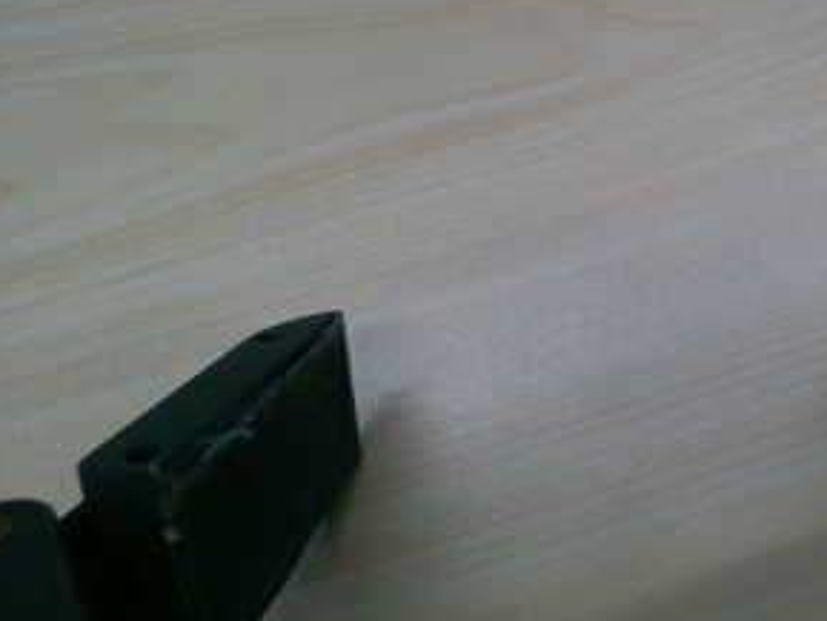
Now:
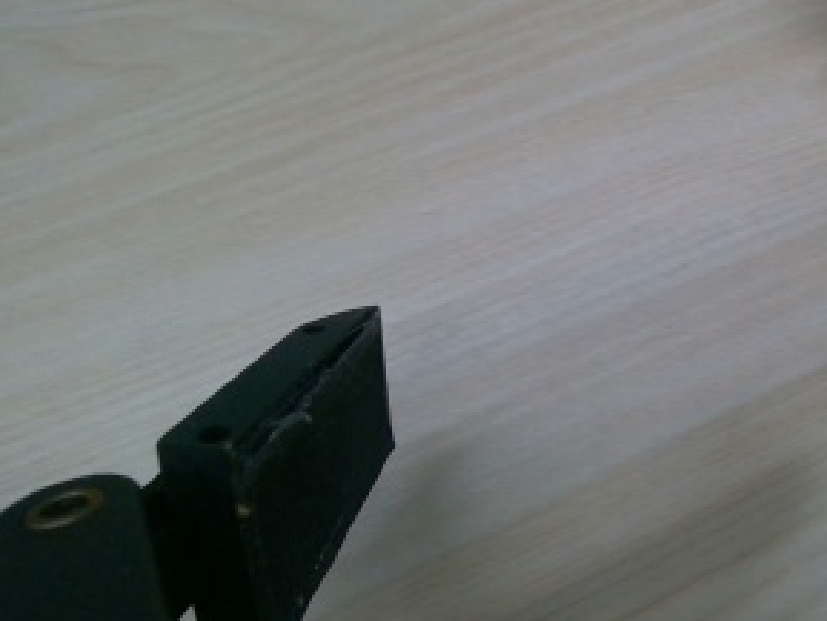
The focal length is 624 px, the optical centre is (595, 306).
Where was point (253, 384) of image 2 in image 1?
on the gripper
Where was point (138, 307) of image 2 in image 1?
[737, 270]
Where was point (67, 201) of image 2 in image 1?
[635, 154]
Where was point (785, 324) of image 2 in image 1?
out of view
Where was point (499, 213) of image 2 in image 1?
out of view
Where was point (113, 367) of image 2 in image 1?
[728, 332]
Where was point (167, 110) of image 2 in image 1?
[710, 67]
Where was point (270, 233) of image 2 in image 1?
out of view
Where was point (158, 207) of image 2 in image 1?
[729, 166]
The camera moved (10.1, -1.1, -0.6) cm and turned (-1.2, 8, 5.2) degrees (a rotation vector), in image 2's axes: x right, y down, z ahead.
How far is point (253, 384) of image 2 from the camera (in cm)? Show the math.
Match in image 1: it moves with the camera, so can't triangulate
Estimated depth ≈ 7.0 cm
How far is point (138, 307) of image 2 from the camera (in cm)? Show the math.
Match in image 1: (737, 270)
Lens distortion: small
Corrected for the turn = (737, 270) rotated by (1.2, -8, -5.2) degrees = (644, 249)
Shift in x = 644 − 138 = 506 px
Pixels from centre = 644 − 595 = 49 px
Depth = (focal length × move right − pixels from centre × move ahead) / shift = (624 × 10.1 − 49 × (-0.6)) / 506 = (6302.4 − (-29.4)) / 506 = 6331.8 / 506 = 12.5 cm
